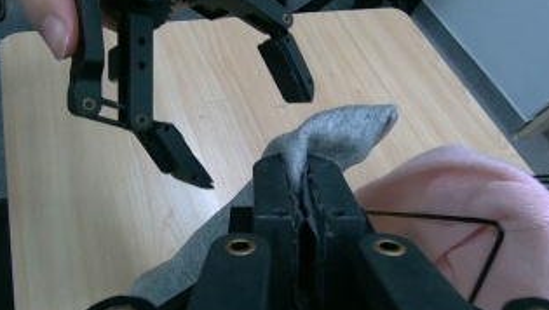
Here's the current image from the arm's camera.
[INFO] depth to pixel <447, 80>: 22.7 inches.
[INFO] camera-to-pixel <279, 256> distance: 3.0 inches.
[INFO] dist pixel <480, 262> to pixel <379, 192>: 3.8 inches.
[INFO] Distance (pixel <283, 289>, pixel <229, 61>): 17.6 inches.
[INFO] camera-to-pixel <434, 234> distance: 10.2 inches.
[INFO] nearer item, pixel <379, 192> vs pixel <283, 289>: Pixel <283, 289>.
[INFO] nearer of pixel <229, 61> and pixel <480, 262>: Pixel <480, 262>.
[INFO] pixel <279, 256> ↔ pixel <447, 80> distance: 22.7 inches.
